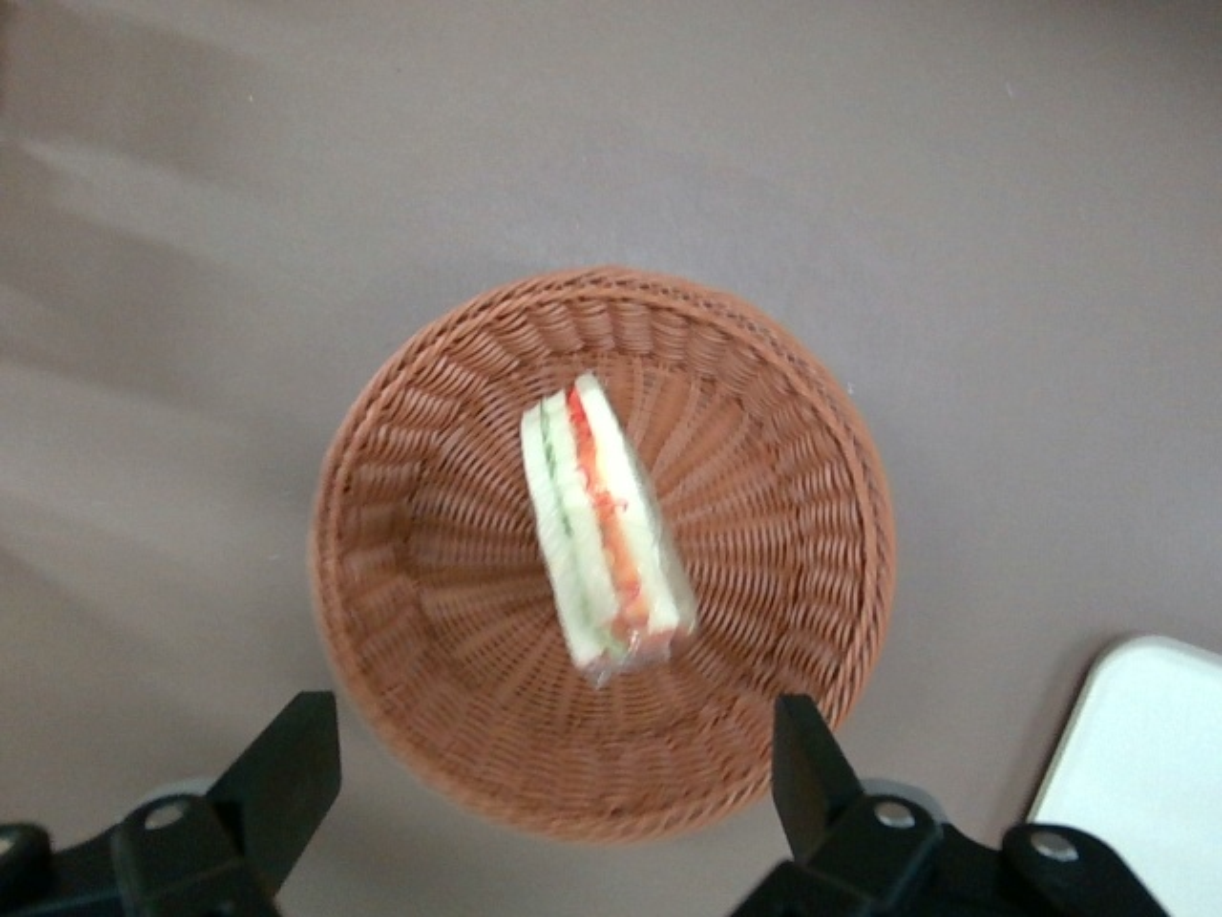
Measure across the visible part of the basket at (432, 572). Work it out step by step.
Physical span ≈ 28.8 cm
Opposite edges: (392, 746), (813, 357)
Apparent span = sqrt((813 - 392)^2 + (746 - 357)^2) = 573 px
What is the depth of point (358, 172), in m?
0.405
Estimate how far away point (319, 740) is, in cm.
14.0
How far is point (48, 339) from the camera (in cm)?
41.4
